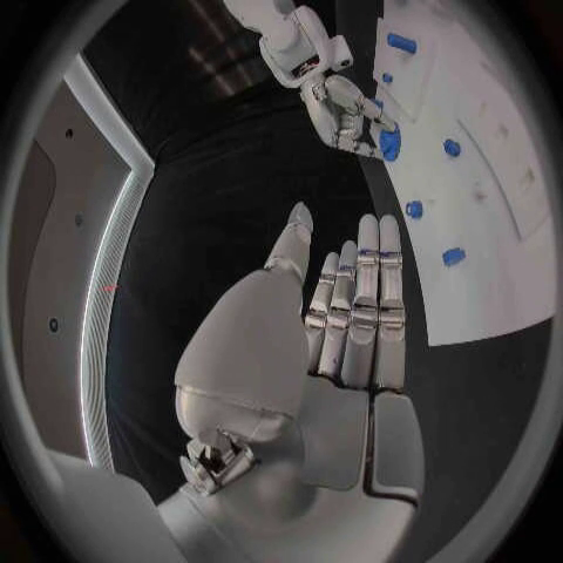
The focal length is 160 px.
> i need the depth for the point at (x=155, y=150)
107.5 centimeters
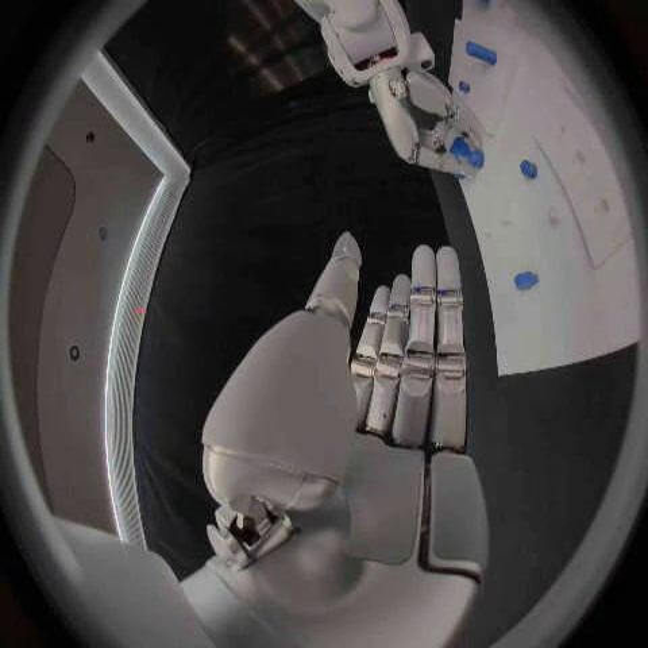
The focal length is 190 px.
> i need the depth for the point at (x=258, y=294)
67.7 centimeters
